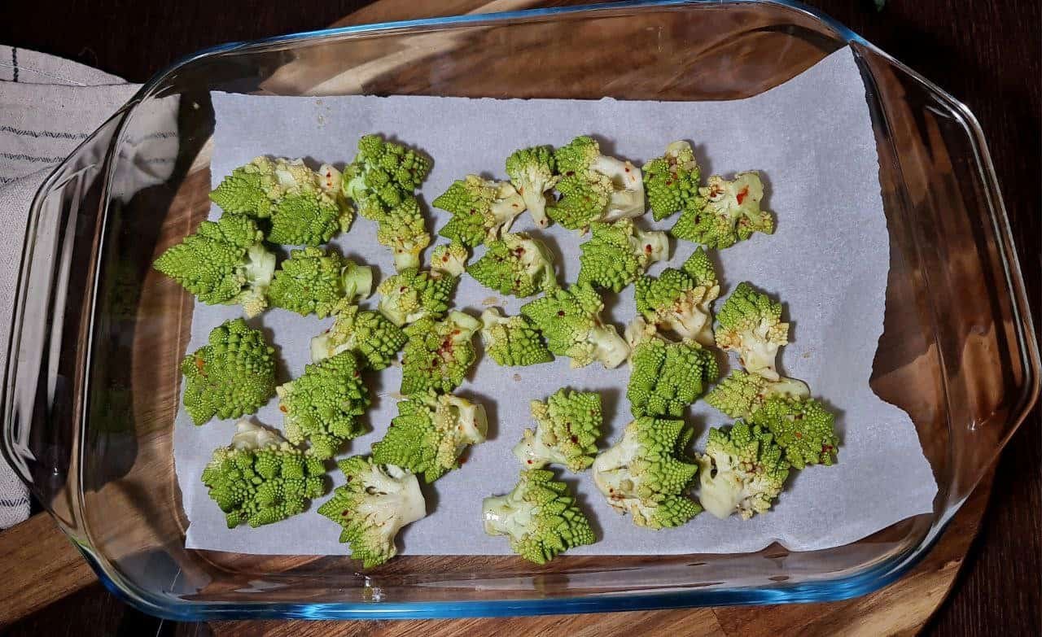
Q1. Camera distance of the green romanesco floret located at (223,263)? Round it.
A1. I'd estimate 38 centimetres.

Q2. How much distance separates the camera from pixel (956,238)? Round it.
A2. 36 centimetres from the camera.

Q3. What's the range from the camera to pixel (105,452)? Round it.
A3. It's 37 centimetres away.

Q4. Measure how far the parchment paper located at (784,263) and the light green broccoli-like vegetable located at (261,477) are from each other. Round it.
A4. Around 23 centimetres, point to point.

